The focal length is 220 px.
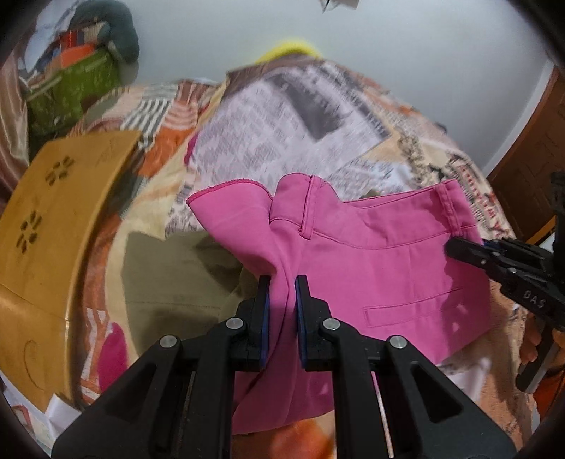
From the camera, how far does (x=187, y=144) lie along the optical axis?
1.017 ft

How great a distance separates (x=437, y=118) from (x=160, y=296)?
179.4cm

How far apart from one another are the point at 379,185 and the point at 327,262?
0.224 metres

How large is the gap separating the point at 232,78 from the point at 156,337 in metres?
0.482

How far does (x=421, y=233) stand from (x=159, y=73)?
55.09 inches

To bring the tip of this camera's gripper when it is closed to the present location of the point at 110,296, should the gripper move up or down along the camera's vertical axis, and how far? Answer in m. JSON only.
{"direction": "down", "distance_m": 0.026}

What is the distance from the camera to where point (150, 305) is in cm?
13.7

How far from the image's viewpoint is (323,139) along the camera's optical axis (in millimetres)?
306

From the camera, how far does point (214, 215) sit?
137 millimetres

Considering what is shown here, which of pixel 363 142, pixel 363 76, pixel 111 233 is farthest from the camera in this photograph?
pixel 363 76

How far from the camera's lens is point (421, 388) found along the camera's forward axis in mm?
45

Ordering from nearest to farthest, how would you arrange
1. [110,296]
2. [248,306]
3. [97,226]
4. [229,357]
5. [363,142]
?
[229,357], [248,306], [110,296], [97,226], [363,142]

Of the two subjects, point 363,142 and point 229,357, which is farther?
point 363,142

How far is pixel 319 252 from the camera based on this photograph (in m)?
0.138

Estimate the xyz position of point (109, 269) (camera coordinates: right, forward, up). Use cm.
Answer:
(-17.0, 15.8, -4.2)

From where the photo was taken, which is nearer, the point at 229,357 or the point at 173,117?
the point at 229,357

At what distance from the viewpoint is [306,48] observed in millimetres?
838

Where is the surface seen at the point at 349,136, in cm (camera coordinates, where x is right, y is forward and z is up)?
(10.3, 31.3, 14.4)

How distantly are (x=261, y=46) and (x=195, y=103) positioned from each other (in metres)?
0.693

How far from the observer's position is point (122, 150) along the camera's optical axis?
0.958 feet

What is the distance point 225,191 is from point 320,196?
2.62 inches

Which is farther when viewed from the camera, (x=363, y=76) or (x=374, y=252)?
(x=363, y=76)

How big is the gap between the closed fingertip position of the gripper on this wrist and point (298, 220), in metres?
0.041

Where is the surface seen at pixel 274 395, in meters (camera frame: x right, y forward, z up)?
(-0.005, 0.086, -0.085)

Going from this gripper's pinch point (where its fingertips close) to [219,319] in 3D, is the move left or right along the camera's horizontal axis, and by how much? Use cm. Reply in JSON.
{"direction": "left", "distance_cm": 5.1}

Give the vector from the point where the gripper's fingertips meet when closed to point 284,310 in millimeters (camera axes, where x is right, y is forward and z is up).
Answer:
(1, -23, -9)

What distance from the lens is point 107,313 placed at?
132 mm
